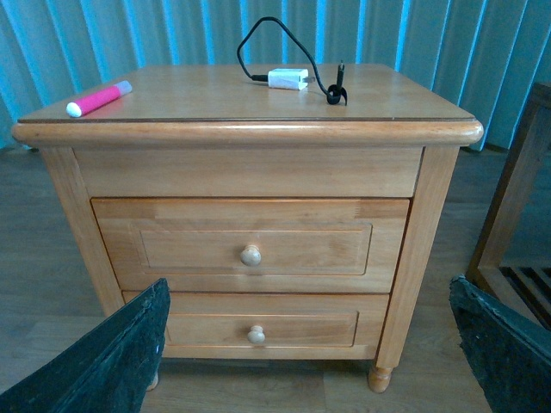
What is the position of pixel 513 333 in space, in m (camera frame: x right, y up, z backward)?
(0.053, -0.027, -0.076)

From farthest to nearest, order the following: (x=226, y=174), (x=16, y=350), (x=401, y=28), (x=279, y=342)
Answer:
(x=401, y=28)
(x=16, y=350)
(x=279, y=342)
(x=226, y=174)

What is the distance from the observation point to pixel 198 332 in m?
0.52

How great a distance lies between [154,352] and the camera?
8.8 centimetres

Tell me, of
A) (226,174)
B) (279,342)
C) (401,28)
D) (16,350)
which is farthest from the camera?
(401,28)

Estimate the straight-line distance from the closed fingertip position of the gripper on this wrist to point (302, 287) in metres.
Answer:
0.37

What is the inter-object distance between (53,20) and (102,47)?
17.5 cm

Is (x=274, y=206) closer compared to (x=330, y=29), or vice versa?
(x=274, y=206)

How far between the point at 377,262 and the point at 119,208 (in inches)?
12.68

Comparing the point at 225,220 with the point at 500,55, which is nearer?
the point at 225,220

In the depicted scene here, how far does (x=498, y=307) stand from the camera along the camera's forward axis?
8.4 cm

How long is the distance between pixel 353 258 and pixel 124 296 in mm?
319

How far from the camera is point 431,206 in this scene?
392 millimetres

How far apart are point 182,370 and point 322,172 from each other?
0.50m

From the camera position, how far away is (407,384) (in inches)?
24.21

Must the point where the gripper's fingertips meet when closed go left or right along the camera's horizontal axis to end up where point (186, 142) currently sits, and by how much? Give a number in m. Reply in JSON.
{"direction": "left", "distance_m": 0.098}

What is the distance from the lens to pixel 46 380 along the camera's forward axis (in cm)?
6.1

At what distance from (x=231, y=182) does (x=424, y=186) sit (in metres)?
0.21

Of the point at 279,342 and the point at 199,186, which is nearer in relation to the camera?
the point at 199,186

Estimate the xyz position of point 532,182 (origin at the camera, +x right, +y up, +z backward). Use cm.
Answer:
(51.9, 5.6, -68.7)

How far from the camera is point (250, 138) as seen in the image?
0.34m

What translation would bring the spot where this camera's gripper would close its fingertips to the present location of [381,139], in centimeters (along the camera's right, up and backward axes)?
(9.7, 9.3, -23.9)

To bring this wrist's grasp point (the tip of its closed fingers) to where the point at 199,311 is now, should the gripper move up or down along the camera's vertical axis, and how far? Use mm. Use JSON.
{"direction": "down", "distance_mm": 123}

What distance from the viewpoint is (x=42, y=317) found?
2.479ft

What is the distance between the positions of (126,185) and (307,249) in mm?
225

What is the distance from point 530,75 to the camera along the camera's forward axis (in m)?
1.31

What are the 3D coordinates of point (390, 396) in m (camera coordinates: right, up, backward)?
(0.201, -0.327, -0.598)
